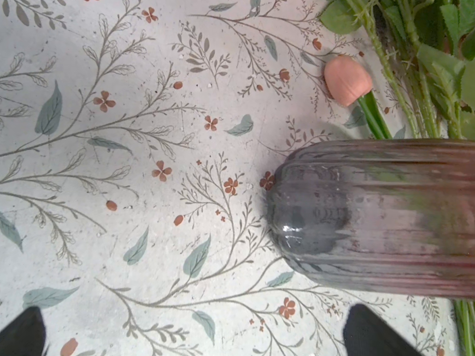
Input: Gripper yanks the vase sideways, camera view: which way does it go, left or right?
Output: left
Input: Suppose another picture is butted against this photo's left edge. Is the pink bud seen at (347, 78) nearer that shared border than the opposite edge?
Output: no
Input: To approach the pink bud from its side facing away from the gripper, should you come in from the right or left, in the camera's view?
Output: right
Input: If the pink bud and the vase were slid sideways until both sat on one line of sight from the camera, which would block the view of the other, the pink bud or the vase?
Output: the vase
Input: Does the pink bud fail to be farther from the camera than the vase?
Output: no
